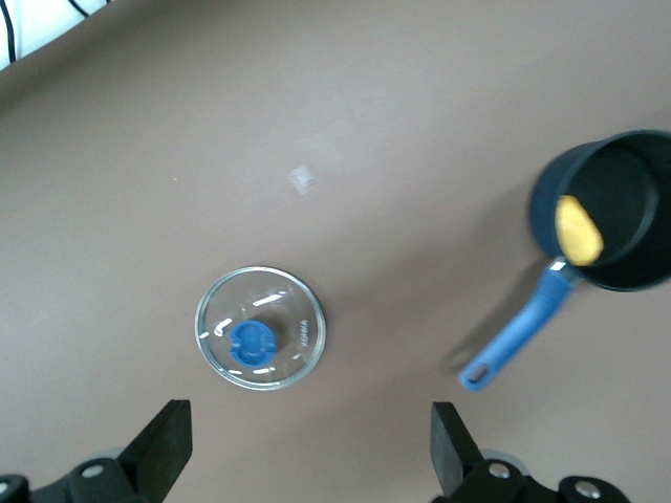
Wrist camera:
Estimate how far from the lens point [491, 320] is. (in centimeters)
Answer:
Depth: 53.7 cm.
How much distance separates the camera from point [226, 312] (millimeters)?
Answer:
About 545 mm.
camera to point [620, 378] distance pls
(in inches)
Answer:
21.5 in from the camera.
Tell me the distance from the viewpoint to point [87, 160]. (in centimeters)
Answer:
51.3 cm or so.
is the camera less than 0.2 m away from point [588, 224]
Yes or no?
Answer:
no
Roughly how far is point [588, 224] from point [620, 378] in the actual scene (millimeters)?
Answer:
Best guess: 240 mm.
